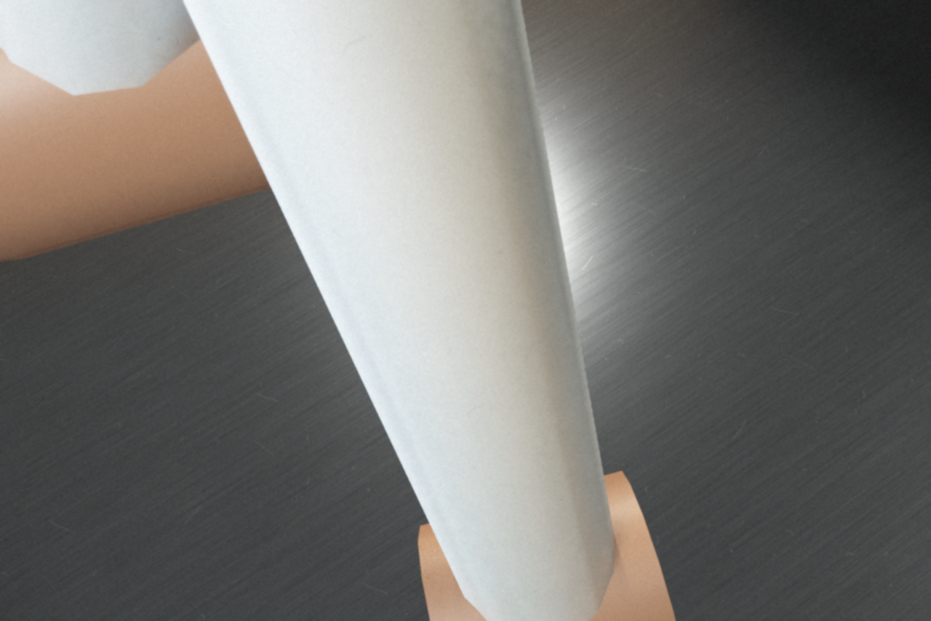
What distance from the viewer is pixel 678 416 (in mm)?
693

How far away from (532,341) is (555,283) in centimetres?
1.9

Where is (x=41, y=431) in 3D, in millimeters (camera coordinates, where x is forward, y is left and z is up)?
(784, 375, -107)

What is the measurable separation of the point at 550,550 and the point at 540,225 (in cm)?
15.4

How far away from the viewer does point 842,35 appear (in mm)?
868

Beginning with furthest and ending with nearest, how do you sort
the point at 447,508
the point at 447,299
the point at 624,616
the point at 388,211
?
the point at 624,616
the point at 447,508
the point at 447,299
the point at 388,211

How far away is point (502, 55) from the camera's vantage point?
0.680 ft

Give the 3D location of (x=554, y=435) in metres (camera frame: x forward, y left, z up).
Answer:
(0.301, -0.030, -0.042)

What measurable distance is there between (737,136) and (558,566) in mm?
579

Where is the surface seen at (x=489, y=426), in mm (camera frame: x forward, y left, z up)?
(283, -8, -37)

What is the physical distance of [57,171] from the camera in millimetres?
251

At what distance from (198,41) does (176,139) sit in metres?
0.029

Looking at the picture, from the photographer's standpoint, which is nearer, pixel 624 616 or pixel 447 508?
pixel 447 508

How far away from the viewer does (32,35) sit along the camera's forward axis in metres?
0.224

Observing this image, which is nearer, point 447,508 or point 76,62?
point 76,62

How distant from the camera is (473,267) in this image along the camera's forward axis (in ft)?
0.771

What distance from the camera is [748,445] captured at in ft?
2.203

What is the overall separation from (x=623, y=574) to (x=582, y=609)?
0.086 feet

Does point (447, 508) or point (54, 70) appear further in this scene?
point (447, 508)

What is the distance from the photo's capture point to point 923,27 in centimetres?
85.6

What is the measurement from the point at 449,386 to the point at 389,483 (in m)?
0.455

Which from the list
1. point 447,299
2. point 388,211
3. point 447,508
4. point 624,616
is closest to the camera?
point 388,211

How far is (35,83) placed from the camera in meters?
0.237
